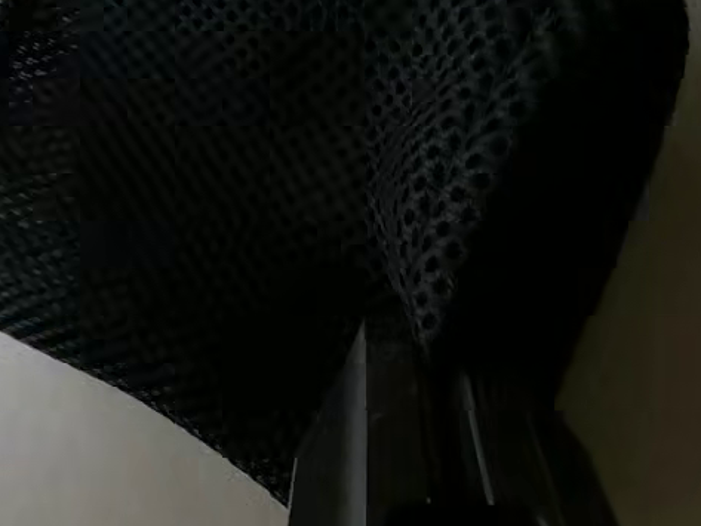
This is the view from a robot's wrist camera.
What is the depth value of the spot at pixel (267, 206)?
A. 11.4 cm B. 2.9 cm C. 22.8 cm D. 5.7 cm
A

what is distance of the spot at pixel (411, 427) to the camera
A. 6.3 cm B. 3.7 cm
A

the spot at pixel (448, 104) vs the spot at pixel (257, 105), which is further away
A. the spot at pixel (448, 104) B. the spot at pixel (257, 105)
B

